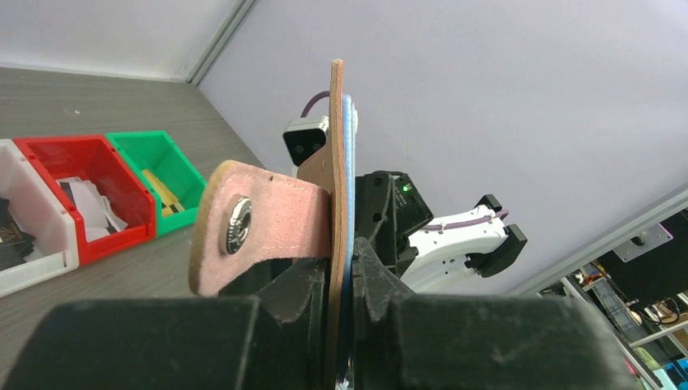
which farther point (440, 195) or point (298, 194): Point (440, 195).
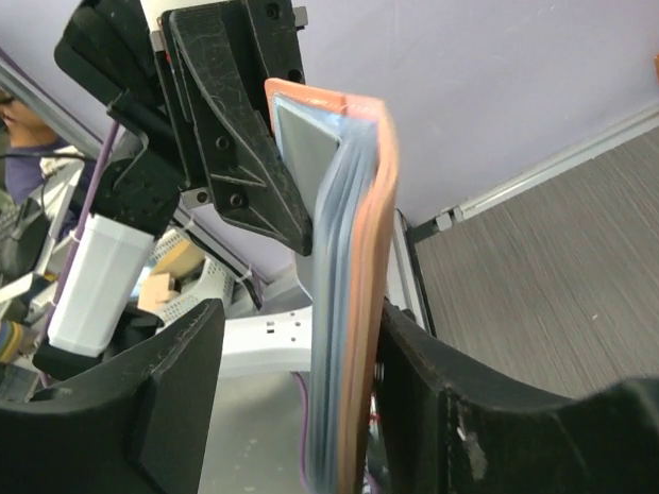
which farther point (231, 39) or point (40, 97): Point (40, 97).
